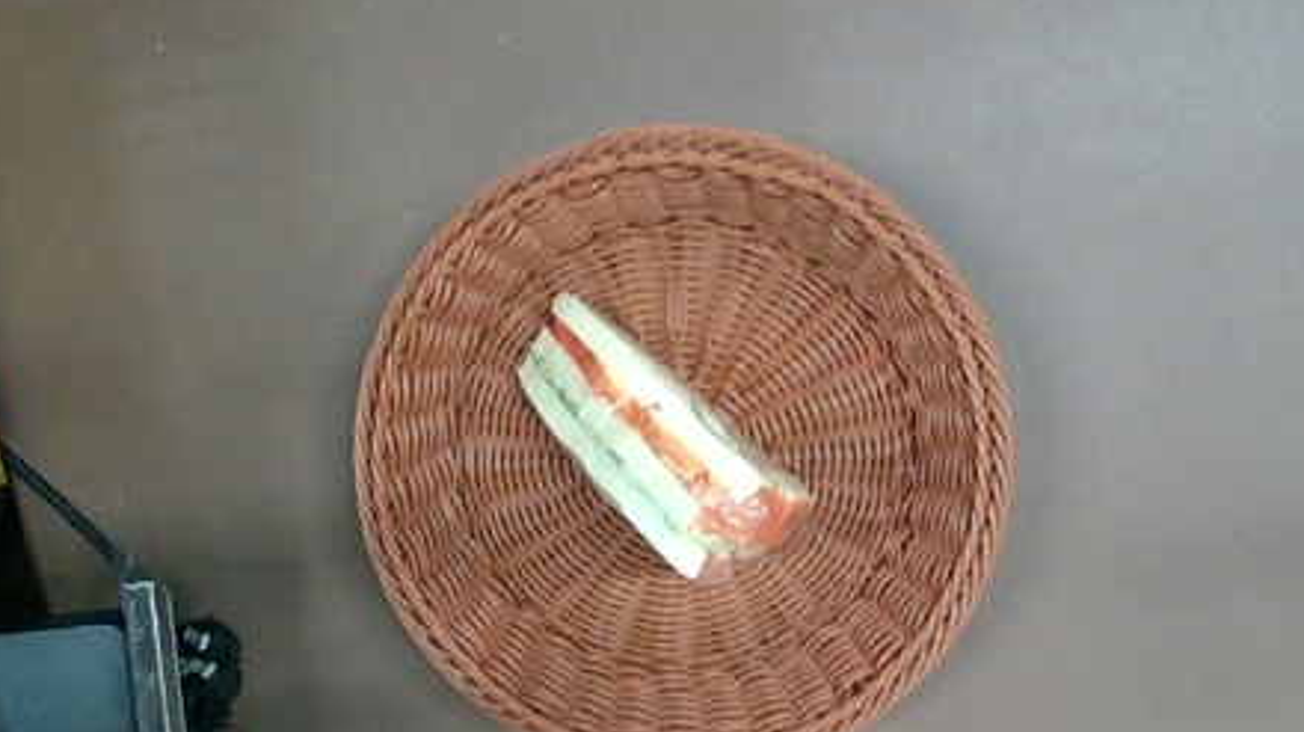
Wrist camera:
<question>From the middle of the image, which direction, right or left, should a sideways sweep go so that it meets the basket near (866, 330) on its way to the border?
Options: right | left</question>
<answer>right</answer>
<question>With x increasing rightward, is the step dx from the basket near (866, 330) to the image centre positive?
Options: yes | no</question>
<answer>no</answer>
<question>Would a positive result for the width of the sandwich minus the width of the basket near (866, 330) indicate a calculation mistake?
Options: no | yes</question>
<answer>yes</answer>
